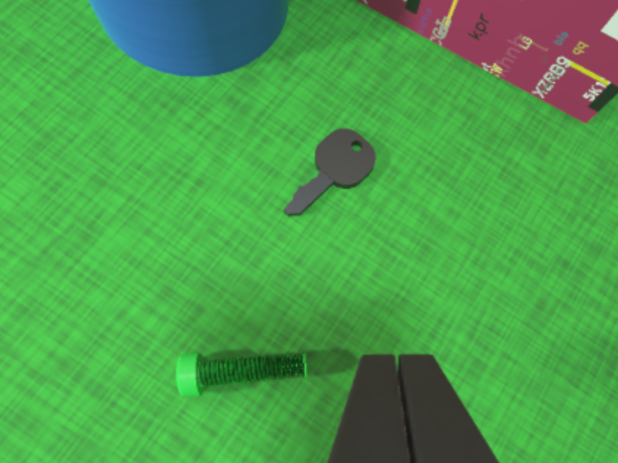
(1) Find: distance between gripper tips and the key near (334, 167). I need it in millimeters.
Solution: 77
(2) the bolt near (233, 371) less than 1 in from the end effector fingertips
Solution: no
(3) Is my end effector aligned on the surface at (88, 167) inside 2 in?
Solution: no
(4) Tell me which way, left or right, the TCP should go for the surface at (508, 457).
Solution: right
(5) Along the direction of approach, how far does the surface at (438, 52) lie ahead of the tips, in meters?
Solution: 0.110
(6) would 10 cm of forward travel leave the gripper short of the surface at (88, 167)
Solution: no
